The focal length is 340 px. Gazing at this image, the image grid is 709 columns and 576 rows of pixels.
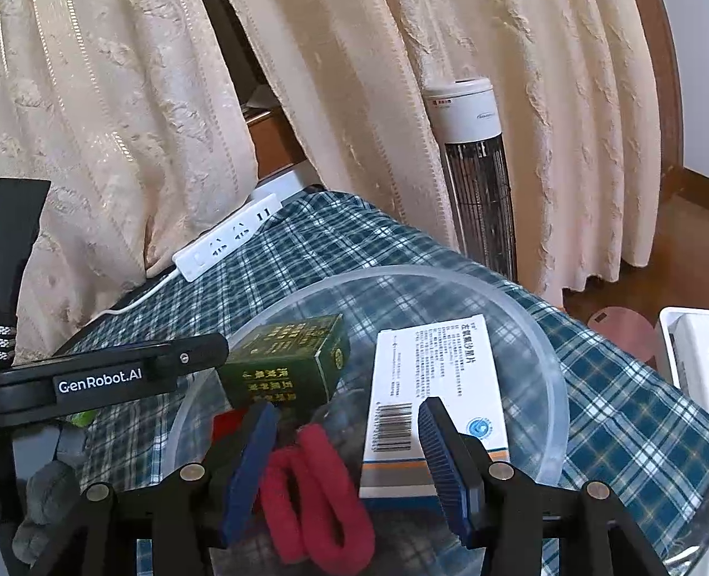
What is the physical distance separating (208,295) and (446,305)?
0.296 metres

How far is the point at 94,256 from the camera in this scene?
1.398 ft

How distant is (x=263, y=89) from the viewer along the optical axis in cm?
52.4

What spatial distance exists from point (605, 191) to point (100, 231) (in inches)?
49.83

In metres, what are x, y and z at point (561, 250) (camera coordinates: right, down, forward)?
(0.595, -0.119, 0.857)

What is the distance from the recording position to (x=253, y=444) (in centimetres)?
8.8

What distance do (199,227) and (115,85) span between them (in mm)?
295

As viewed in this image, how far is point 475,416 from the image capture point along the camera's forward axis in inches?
5.30

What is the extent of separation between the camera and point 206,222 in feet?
1.469

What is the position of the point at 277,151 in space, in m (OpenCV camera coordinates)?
(-0.134, -0.242, 0.560)

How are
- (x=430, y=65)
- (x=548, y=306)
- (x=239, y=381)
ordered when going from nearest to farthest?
(x=239, y=381)
(x=548, y=306)
(x=430, y=65)

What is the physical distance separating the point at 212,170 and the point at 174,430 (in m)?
0.343

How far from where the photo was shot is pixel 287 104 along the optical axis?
0.487m

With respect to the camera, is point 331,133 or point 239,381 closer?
point 239,381

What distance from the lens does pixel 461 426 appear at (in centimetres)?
13.3

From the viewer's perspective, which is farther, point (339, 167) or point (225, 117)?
point (339, 167)

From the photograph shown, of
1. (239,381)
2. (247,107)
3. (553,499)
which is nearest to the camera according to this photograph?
(553,499)

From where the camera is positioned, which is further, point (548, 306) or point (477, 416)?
point (548, 306)

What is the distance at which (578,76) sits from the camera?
62.4 centimetres

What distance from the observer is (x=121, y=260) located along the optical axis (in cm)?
45.3

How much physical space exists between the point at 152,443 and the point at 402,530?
212mm

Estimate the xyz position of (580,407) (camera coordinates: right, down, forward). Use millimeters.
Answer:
(116, 58, 139)

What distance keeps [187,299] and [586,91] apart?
40.69 inches
